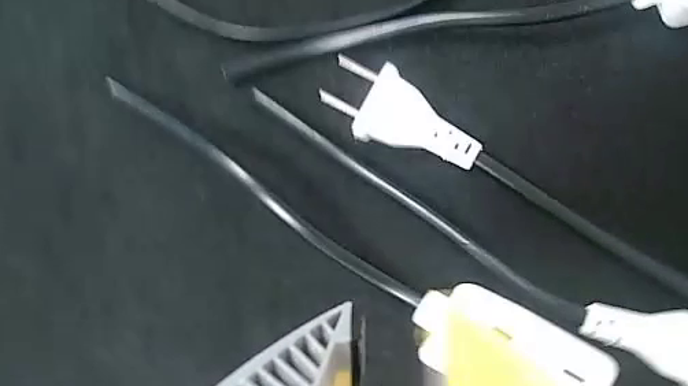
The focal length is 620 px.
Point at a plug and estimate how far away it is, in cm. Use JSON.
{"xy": [396, 117], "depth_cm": 20.3}
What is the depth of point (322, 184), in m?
0.21
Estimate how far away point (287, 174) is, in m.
0.21
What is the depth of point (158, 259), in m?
0.21
